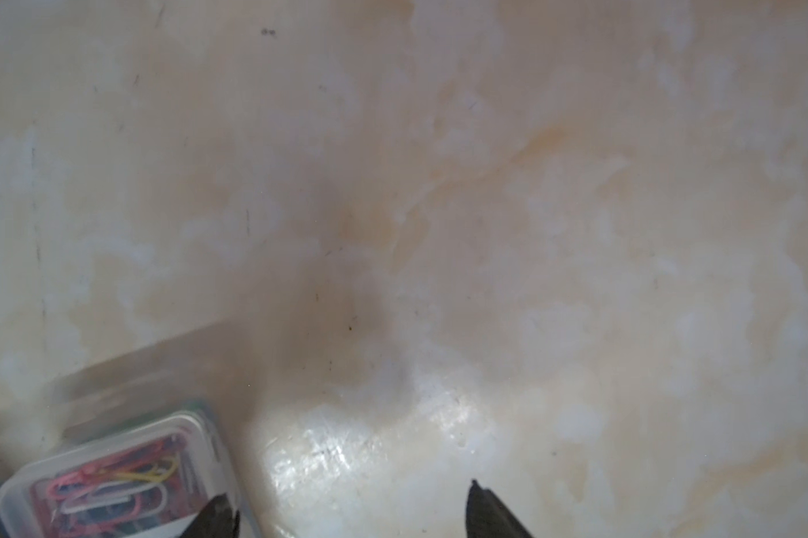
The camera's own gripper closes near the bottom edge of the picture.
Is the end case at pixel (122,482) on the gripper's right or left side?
left
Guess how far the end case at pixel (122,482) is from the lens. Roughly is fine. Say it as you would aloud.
four inches
